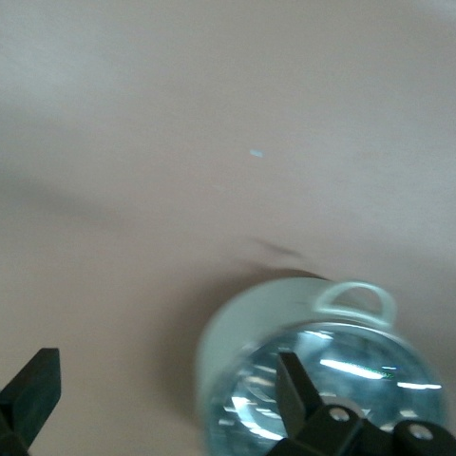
L/R offset to the lid at (x=363, y=370) from the tips, in centimetres?
Answer:
right 19.0 centimeters
Approach-axis distance from fingertips to the lid at (x=363, y=370), please. [centimetres]
Answer:
21.3 centimeters
